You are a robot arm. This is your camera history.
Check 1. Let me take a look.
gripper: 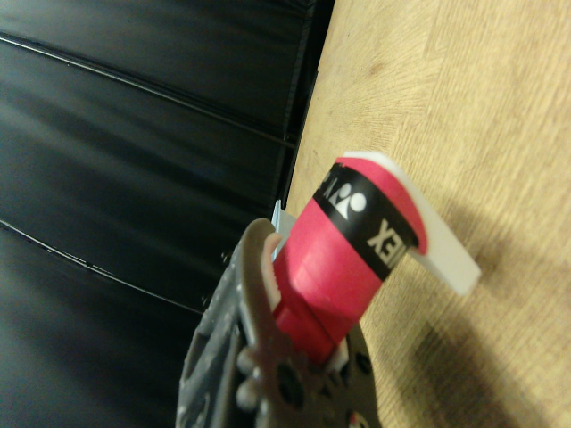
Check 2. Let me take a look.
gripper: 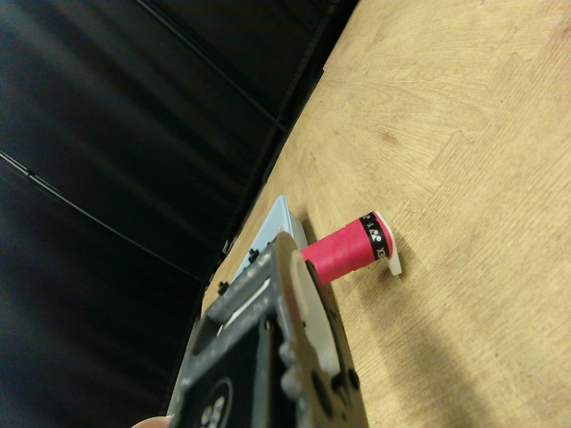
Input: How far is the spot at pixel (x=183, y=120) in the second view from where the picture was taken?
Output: 68.0 centimeters.
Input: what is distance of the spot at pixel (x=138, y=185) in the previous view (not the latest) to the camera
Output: 66.5 centimeters.
